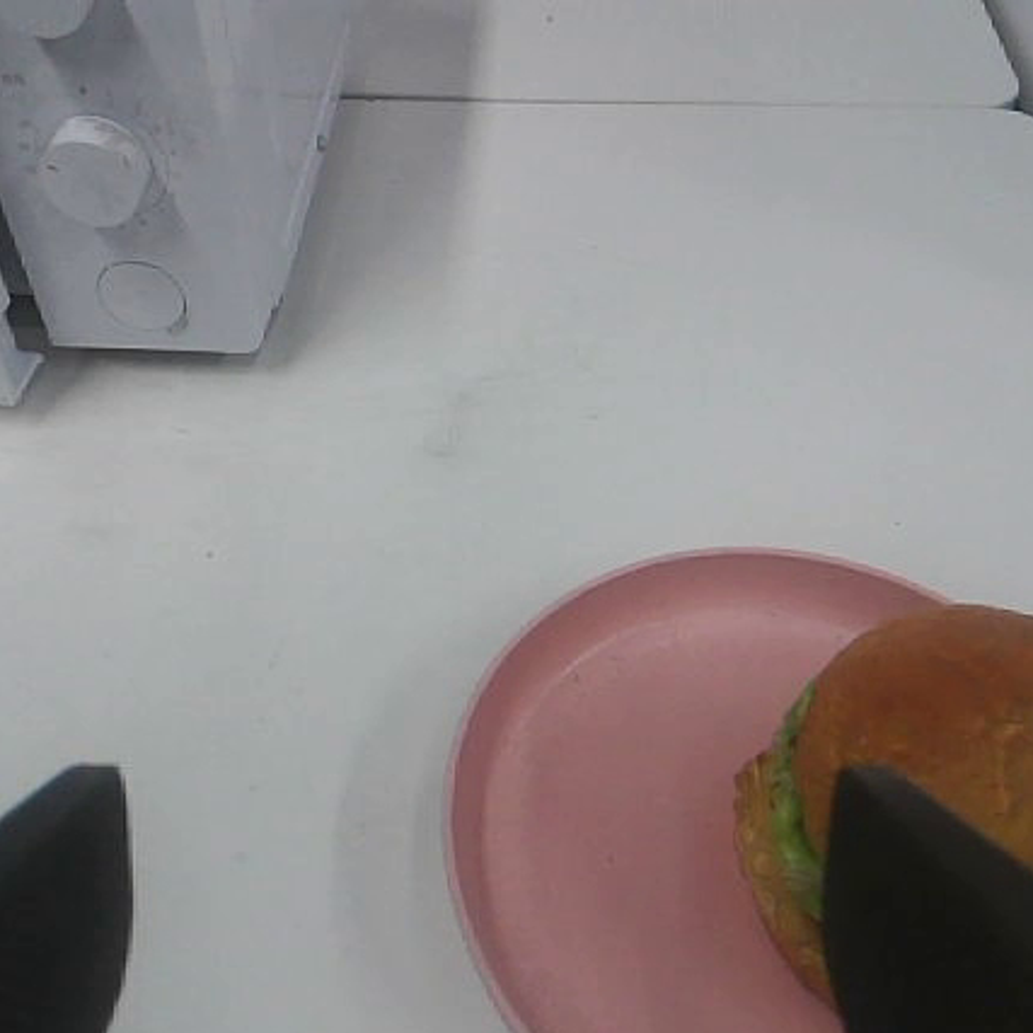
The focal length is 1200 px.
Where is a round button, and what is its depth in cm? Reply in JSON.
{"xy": [97, 170], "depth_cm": 44.1}
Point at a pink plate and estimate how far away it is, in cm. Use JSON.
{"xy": [630, 961], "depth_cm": 35.2}
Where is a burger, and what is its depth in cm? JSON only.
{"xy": [1005, 712], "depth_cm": 28.2}
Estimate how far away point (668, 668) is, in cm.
41.8
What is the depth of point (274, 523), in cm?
47.8
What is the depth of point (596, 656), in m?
0.42
